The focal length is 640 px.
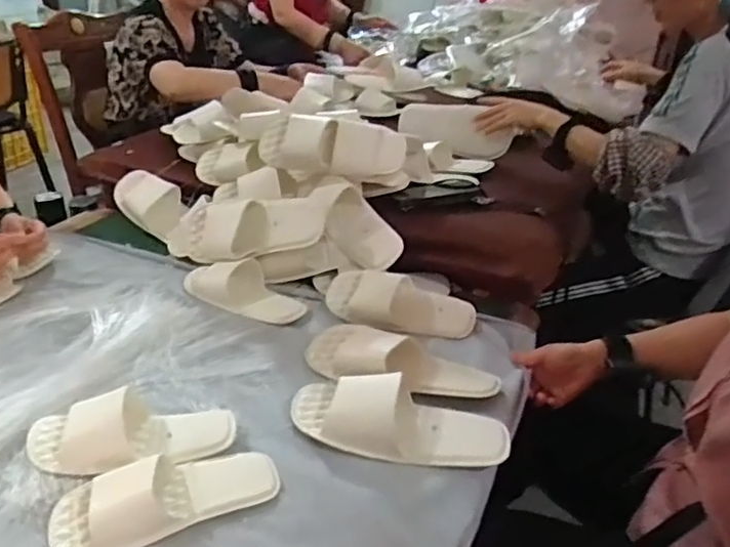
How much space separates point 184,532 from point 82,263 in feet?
1.98

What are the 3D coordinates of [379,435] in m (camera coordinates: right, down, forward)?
(0.017, 0.188, 0.742)

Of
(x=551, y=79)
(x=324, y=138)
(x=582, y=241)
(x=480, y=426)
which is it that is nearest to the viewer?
(x=480, y=426)

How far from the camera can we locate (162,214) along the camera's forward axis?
3.821 feet

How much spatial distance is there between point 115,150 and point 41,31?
60.0cm

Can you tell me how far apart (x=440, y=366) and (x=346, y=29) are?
4.868 ft

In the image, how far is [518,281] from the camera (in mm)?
945

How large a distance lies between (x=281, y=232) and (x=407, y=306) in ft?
0.79

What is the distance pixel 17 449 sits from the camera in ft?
2.39

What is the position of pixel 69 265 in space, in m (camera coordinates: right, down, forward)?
(-0.503, -0.013, 1.092)

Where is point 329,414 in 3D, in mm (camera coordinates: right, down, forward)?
(-43, 170, 774)

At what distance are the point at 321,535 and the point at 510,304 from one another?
48.7 cm

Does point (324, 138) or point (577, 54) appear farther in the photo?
point (577, 54)

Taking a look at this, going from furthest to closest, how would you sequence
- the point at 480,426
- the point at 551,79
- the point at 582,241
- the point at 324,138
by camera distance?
1. the point at 551,79
2. the point at 582,241
3. the point at 324,138
4. the point at 480,426

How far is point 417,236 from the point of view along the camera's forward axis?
3.581 ft

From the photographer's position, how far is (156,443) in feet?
2.44

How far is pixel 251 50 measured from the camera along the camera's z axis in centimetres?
199.7

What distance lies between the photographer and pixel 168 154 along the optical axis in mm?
1257

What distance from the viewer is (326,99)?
149.5 cm

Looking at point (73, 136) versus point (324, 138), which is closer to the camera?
point (324, 138)

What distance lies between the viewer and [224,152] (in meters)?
1.16

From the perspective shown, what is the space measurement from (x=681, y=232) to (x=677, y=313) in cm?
17.4
